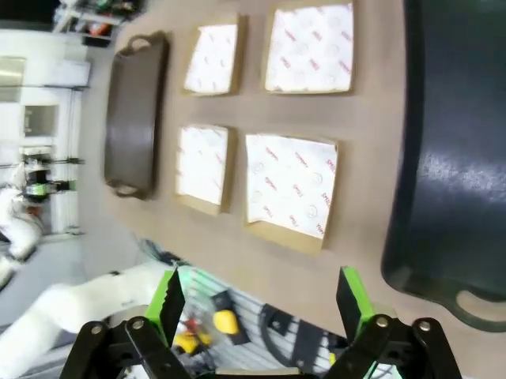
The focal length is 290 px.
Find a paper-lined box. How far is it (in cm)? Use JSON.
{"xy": [206, 149], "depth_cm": 50.1}
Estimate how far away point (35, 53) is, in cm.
270.5
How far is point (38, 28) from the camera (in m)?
2.618
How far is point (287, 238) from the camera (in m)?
0.410
